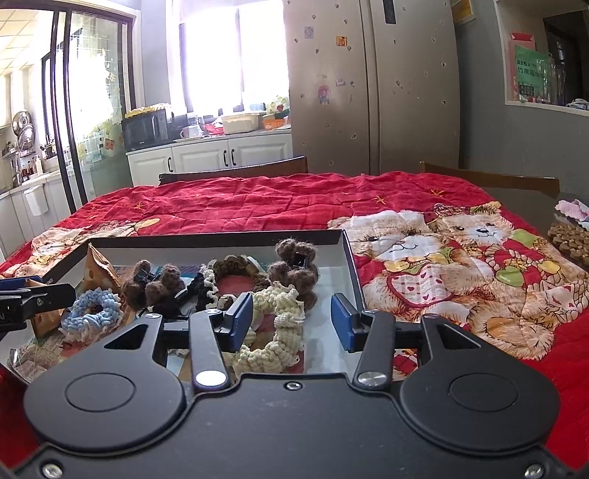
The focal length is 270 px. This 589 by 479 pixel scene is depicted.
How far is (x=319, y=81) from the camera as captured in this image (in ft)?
3.941

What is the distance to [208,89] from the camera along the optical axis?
203.4 cm

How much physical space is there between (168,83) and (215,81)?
16.68 inches

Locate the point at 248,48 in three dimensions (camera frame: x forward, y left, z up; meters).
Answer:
(1.841, 0.362, 1.488)

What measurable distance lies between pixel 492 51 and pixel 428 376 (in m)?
1.461

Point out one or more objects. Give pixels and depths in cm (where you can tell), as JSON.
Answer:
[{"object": "red bear-print quilt", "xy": [442, 258], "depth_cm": 26.2}, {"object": "brown trivet", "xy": [569, 240]}, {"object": "shallow black-rimmed box", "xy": [221, 236], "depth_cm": 27.4}, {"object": "blue crocheted scrunchie", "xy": [92, 308], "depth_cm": 19.6}, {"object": "cream scrunchie", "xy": [279, 333], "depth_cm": 15.8}]

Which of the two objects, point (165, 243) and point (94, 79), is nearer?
point (165, 243)

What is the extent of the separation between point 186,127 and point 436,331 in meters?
2.228

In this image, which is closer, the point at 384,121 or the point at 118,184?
the point at 384,121

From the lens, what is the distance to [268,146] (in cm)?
172.0

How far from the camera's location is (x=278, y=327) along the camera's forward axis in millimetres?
162

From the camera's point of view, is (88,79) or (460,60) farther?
(88,79)

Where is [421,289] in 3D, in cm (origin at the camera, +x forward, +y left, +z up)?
(22.4, -11.6, -5.1)

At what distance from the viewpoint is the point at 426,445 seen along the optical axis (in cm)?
3.4

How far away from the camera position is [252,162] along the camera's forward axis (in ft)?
5.810

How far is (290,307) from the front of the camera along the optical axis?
0.170m

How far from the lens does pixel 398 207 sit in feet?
1.292

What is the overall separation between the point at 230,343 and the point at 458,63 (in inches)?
67.15
